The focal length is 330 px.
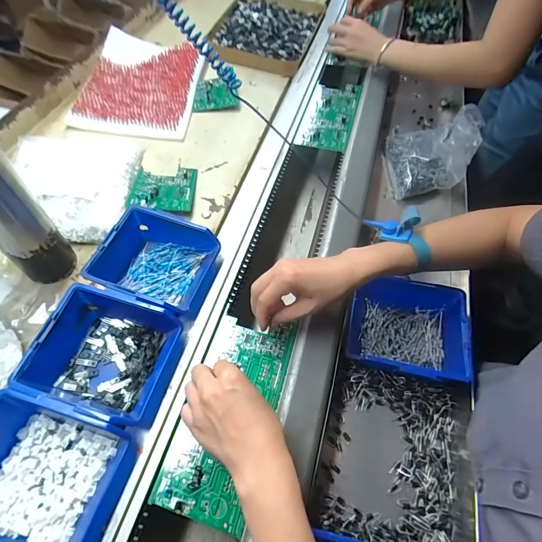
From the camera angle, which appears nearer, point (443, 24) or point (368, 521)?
point (368, 521)

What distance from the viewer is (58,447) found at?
338 mm

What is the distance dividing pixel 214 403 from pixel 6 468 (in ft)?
0.740

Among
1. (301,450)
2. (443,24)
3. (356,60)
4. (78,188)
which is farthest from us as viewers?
(443,24)

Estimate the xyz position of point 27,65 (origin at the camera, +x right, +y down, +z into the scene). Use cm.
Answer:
(-99.1, -83.7, 130.1)

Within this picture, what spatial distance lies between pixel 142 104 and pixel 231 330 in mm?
498

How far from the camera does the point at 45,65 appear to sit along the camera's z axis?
4.258 feet

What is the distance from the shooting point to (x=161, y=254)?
461mm

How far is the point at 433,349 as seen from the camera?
0.430 m

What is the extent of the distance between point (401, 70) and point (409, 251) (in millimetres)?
515

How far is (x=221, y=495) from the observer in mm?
328

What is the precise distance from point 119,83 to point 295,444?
28.45 inches

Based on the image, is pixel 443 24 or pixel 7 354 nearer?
pixel 7 354

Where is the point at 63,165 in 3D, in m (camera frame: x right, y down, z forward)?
(-0.321, -0.163, 0.499)

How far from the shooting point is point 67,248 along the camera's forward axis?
45.0 centimetres

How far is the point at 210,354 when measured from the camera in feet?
1.302

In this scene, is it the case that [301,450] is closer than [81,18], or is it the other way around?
[301,450]

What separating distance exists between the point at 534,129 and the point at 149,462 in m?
0.961

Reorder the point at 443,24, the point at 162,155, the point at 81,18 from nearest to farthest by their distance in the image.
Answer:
the point at 162,155
the point at 443,24
the point at 81,18

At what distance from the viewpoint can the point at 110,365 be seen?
38.6 cm

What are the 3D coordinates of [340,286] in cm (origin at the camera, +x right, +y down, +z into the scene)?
(7.2, 1.6, 34.6)

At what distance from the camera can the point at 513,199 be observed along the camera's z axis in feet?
6.143

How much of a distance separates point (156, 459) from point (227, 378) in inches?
5.05
